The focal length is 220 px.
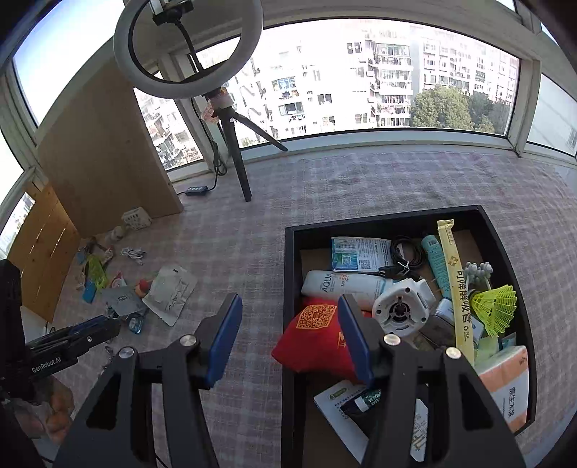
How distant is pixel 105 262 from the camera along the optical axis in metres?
0.43

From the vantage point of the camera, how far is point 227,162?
0.52 meters

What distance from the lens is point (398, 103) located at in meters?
0.40

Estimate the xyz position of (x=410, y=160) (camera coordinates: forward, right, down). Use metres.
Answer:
(0.407, 0.261, -0.172)

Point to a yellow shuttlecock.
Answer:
(498, 310)

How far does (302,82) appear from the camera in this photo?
0.38 metres

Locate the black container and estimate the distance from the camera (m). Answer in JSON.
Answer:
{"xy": [289, 288], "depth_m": 0.252}

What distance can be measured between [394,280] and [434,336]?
8.8 cm

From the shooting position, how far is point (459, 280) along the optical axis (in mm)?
176

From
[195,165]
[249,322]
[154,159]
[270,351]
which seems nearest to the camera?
[270,351]

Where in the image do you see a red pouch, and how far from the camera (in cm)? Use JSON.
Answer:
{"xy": [314, 338], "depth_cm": 19.5}

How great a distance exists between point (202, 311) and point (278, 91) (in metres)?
0.45

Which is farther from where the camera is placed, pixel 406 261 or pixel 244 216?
pixel 244 216

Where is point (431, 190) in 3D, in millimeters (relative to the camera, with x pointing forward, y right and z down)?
(347, 265, -93)

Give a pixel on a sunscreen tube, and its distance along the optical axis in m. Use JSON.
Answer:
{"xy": [339, 284], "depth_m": 0.260}

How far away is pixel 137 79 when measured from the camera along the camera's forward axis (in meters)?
0.23

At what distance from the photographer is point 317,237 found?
310mm

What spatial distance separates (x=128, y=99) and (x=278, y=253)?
0.43m

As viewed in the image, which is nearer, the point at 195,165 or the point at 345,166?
the point at 345,166

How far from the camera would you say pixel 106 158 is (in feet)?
1.19

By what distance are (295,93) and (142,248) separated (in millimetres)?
489
